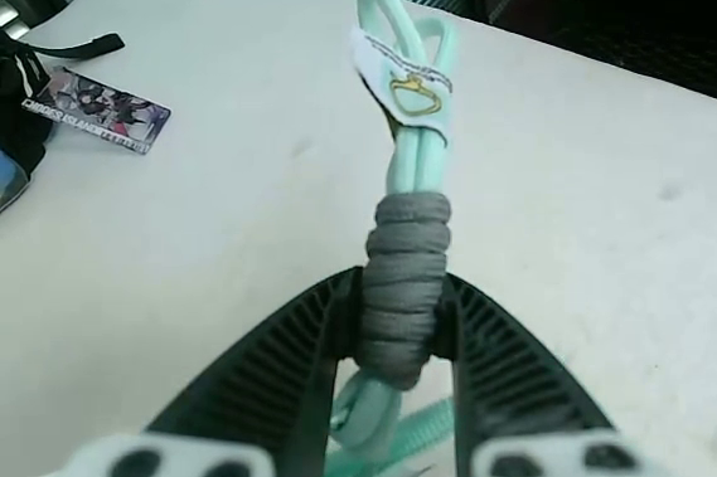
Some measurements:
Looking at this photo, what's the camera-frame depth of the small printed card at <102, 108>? About 45.0 cm
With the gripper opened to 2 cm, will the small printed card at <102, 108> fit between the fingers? No
